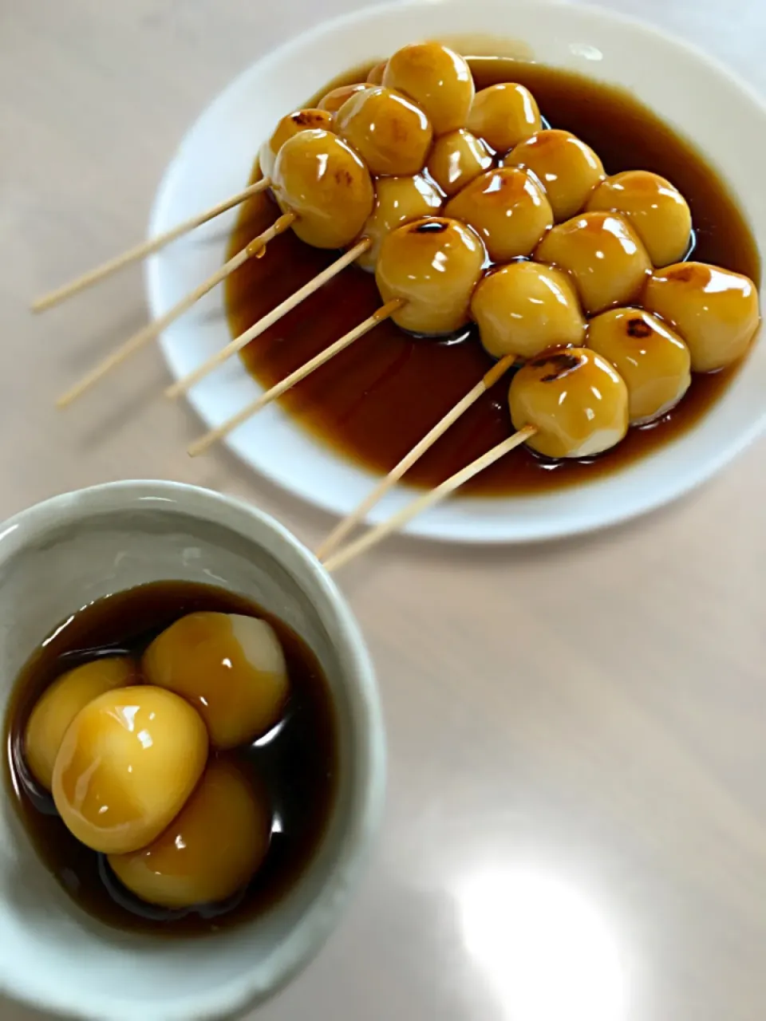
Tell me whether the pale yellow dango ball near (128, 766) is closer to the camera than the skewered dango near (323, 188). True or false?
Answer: True.
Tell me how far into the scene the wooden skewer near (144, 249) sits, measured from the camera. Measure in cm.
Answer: 34.8 cm.
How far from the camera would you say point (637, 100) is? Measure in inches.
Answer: 15.5 in.
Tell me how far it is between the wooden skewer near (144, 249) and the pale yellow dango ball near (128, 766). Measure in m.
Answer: 0.155 m.
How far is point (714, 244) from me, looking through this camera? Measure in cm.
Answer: 36.8 cm.
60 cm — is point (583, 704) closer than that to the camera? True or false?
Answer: True.
